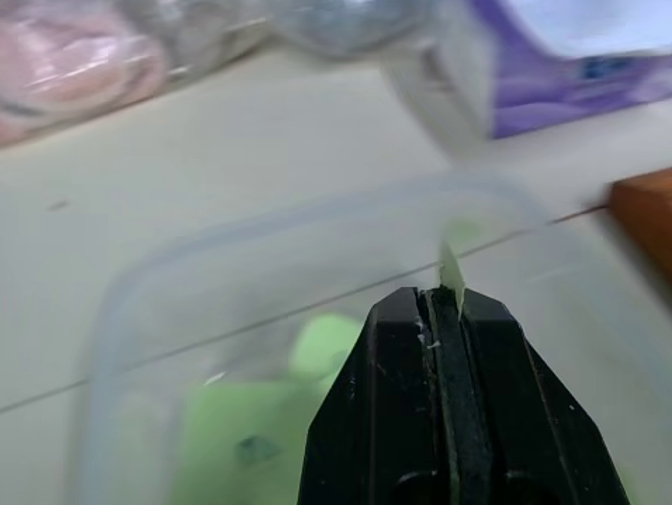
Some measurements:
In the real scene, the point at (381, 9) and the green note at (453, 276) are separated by 310 mm, point to point.
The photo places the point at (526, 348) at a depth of 72 mm.
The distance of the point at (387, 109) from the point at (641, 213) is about 166 mm.
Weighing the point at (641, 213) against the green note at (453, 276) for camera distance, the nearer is the green note at (453, 276).
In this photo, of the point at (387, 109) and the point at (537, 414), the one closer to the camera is the point at (537, 414).
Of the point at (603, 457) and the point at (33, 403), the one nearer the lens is the point at (603, 457).
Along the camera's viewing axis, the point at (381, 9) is 358 mm out.
